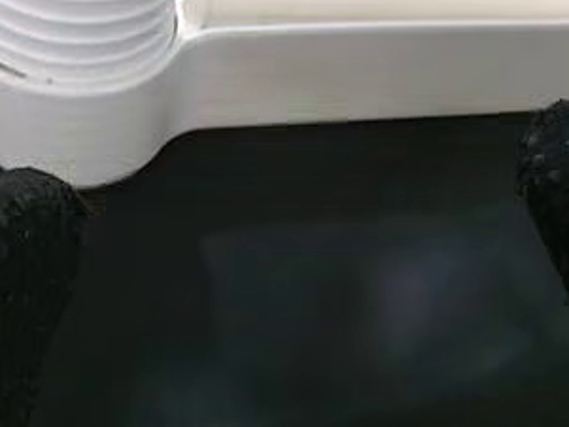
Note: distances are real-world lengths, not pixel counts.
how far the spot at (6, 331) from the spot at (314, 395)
Roughly 9.9 cm in a straight line.
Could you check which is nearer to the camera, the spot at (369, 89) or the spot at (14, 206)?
The spot at (14, 206).
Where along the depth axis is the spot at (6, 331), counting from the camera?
Around 7.6 cm.
